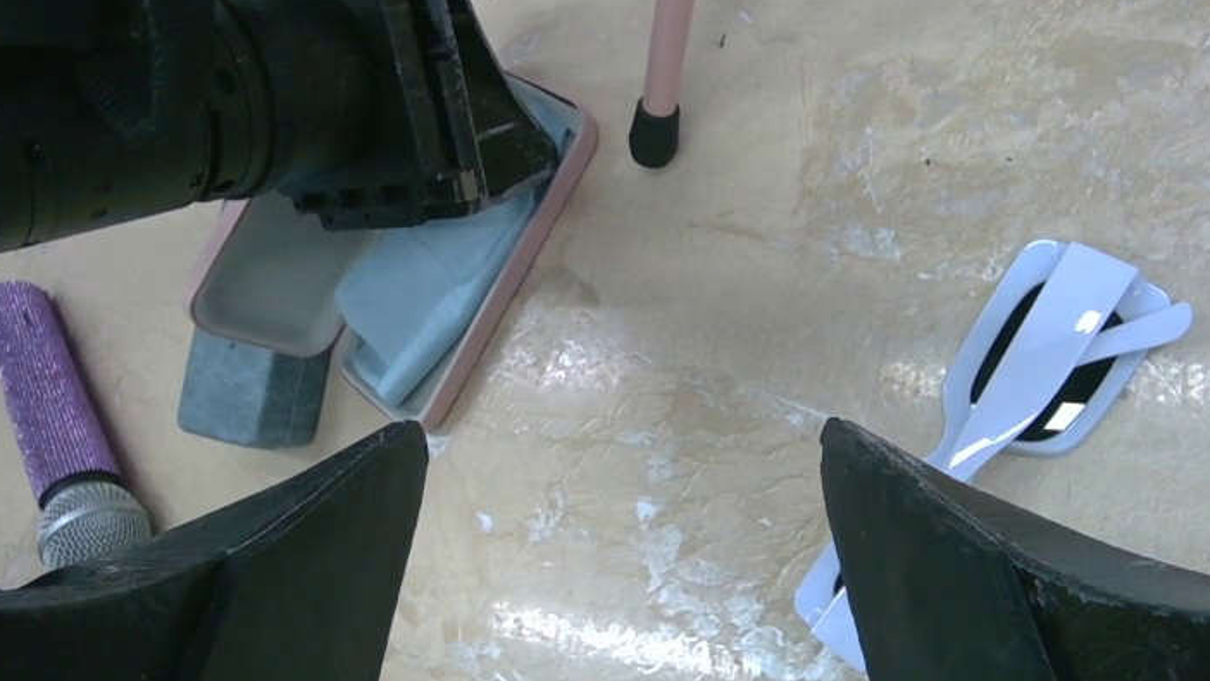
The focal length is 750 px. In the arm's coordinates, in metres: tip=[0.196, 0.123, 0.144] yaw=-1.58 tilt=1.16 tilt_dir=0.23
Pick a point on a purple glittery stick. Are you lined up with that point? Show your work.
Purple glittery stick: pixel (54, 419)
Going straight down, the gripper lands at: (800, 518)
Gap right in the image ≈ -0.422 m
Gap up in the image ≈ 0.066 m
Image right, in the arm's axes = (cos(yaw), sin(yaw)) = (cos(-1.58), sin(-1.58)) = (-0.009, -1.000)
Image up, in the arm's axes = (-sin(yaw), cos(yaw)) = (1.000, -0.009)
Move = gap right × image right + gap up × image up = -0.422 × (-0.009, -1.000) + 0.066 × (1.000, -0.009) = (0.070, 0.421) m
Target = tip + move = (0.196, 0.123) + (0.070, 0.421) = (0.266, 0.544) m
Distance to move = √(0.070² + 0.421²) = 0.427 m
Lined up (within 0.02 m)? 0.427 ≥ 0.02, so no
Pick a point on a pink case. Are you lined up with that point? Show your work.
Pink case: pixel (273, 264)
Going straight down, the gripper lands at: (800, 518)
Gap right in the image ≈ -0.201 m
Gap up in the image ≈ 0.109 m
Image right, in the arm's axes = (cos(yaw), sin(yaw)) = (cos(-1.58), sin(-1.58)) = (-0.009, -1.000)
Image up, in the arm's axes = (-sin(yaw), cos(yaw)) = (1.000, -0.009)
Move = gap right × image right + gap up × image up = -0.201 × (-0.009, -1.000) + 0.109 × (1.000, -0.009) = (0.111, 0.200) m
Target = tip + move = (0.196, 0.123) + (0.111, 0.200) = (0.307, 0.323) m
Distance to move = √(0.111² + 0.200²) = 0.229 m
Lined up (within 0.02 m)? 0.229 ≥ 0.02, so no
